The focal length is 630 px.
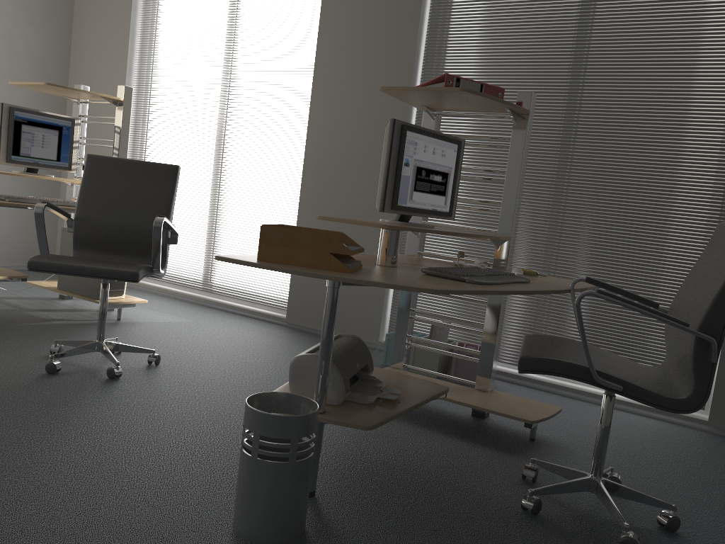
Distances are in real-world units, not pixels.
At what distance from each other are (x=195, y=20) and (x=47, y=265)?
3289 millimetres

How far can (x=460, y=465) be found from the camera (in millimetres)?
2441

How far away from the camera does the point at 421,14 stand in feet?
13.4

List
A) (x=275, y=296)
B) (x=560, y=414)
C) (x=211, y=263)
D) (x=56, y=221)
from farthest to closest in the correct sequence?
(x=56, y=221), (x=211, y=263), (x=275, y=296), (x=560, y=414)

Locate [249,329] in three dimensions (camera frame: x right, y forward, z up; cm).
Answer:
(-80, 443, -40)

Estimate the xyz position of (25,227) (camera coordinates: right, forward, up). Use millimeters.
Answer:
(-3090, 5762, 406)

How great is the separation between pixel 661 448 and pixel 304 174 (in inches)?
114

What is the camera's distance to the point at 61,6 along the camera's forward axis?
573 cm

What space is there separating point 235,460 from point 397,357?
1.24 m

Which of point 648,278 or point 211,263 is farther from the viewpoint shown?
point 211,263

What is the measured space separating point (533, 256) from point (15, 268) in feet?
15.1

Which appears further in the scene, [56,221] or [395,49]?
[56,221]

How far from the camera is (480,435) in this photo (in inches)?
111

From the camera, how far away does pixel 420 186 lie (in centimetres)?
268

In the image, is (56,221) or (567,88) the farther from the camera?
(56,221)

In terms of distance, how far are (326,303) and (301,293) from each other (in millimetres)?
2677

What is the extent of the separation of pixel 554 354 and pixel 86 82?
17.3 feet

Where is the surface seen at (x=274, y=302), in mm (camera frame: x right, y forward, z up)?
(-692, 4926, -242)

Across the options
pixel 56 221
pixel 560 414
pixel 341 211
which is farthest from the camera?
pixel 56 221

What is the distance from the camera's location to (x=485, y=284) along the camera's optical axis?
2.14 meters

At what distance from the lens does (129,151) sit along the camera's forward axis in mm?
5657

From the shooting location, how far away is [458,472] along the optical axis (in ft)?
7.76

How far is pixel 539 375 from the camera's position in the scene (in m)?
3.87
